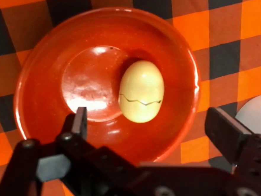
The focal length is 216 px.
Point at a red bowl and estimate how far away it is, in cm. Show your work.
Position in the image: (42, 87)
Opposite edges: (26, 62), (197, 99)
Apparent span = sqrt((197 - 26)^2 + (99 - 62)^2) = 175 px
True span ≈ 15.6 cm
Depth = focal length * true span / apparent span = 216 * 15.6 / 175 = 19.3 cm
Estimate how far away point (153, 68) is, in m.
0.209
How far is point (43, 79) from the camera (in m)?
0.205
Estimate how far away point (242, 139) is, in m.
0.123
